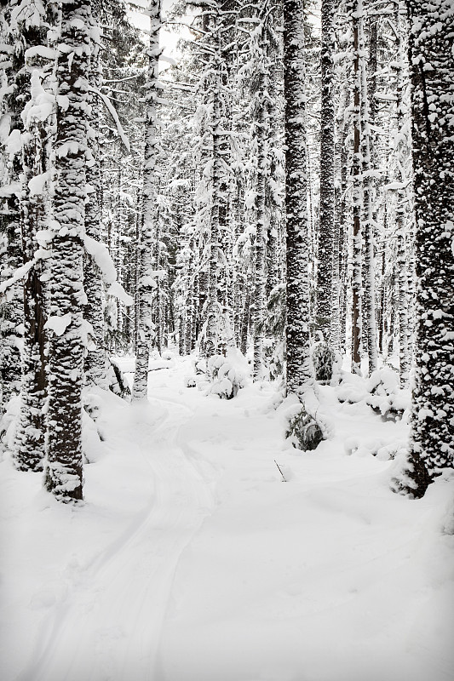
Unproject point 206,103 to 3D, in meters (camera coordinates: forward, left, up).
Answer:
(15.22, 0.79, 9.13)

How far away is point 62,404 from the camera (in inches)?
215

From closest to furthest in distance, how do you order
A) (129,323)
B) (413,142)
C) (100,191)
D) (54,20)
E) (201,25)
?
1. (413,142)
2. (54,20)
3. (100,191)
4. (201,25)
5. (129,323)

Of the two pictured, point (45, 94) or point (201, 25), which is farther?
point (201, 25)

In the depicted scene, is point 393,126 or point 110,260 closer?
point 110,260

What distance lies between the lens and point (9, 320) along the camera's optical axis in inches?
337

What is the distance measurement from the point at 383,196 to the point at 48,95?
819 inches

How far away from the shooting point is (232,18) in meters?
15.8

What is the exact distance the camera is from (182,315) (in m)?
33.0

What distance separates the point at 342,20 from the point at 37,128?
13.9 metres

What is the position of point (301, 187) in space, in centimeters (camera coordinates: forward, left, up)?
(959, -180, 371)

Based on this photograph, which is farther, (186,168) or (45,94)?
(186,168)

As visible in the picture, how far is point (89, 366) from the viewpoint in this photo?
39.1 feet

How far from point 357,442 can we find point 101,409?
6660 mm

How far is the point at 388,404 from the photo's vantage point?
354 inches

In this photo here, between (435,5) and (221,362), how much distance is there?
1185 cm

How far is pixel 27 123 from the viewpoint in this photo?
5918mm

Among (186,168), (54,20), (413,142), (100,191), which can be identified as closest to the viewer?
(413,142)

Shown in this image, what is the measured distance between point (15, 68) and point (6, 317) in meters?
4.78

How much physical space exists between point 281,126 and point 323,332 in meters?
12.1

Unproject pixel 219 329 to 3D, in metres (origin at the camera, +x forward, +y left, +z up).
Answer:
(15.73, 0.31, 0.42)

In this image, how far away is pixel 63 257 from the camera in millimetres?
5449

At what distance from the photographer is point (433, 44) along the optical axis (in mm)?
4586
